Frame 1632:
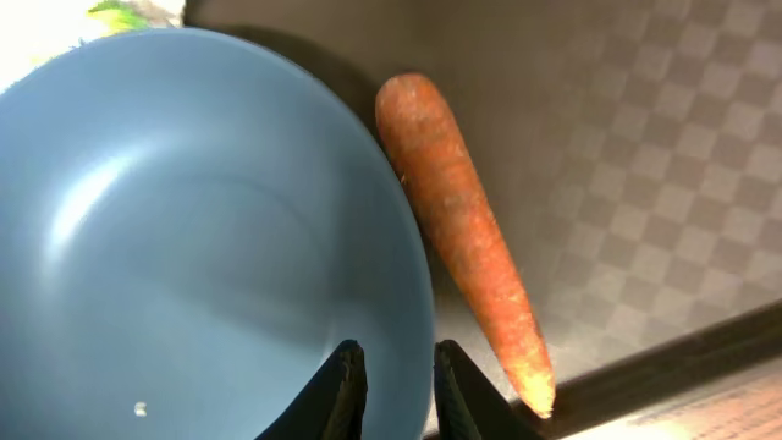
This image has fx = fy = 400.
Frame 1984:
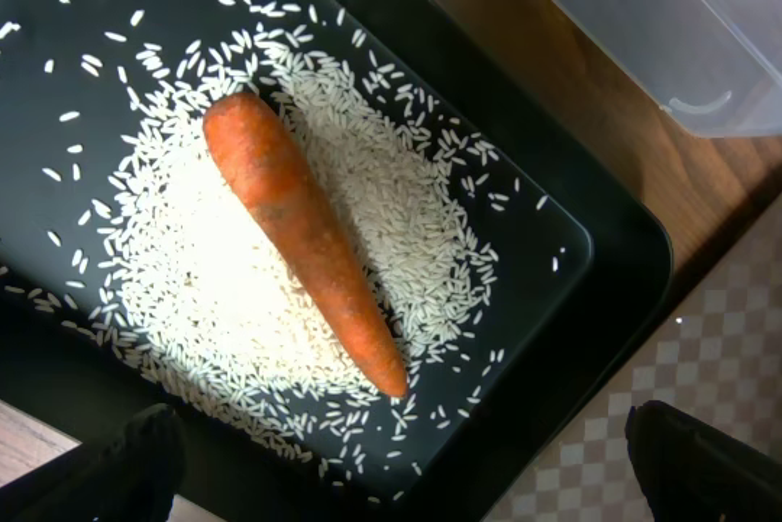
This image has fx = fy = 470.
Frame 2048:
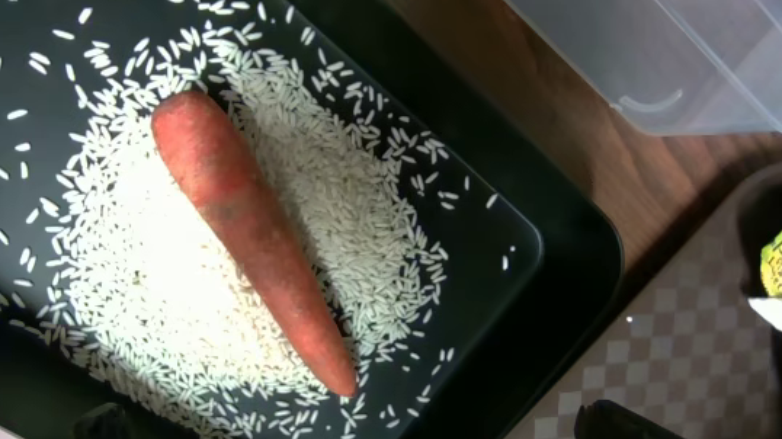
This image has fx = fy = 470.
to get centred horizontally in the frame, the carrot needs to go right.
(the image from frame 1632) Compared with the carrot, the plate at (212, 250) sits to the left in the photo.
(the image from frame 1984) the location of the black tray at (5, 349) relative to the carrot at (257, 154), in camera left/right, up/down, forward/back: 89 millimeters to the left, 67 millimeters down and 3 millimeters forward
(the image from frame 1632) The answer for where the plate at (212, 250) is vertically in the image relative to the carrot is down.
